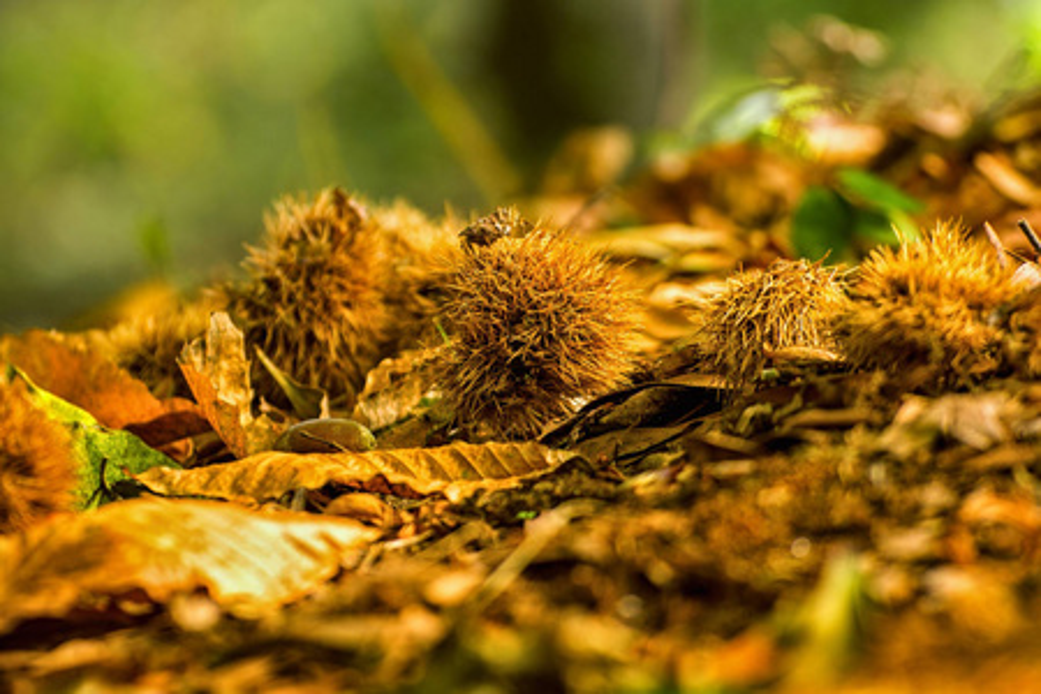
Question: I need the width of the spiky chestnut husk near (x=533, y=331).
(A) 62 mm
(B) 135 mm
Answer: (A)

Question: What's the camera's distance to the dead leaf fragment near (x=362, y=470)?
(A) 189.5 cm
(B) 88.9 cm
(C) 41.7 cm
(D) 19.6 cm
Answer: (C)

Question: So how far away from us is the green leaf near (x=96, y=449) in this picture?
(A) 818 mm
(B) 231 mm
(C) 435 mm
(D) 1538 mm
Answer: (C)

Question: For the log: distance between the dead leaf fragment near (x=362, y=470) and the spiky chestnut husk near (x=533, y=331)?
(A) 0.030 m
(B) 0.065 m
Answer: (B)

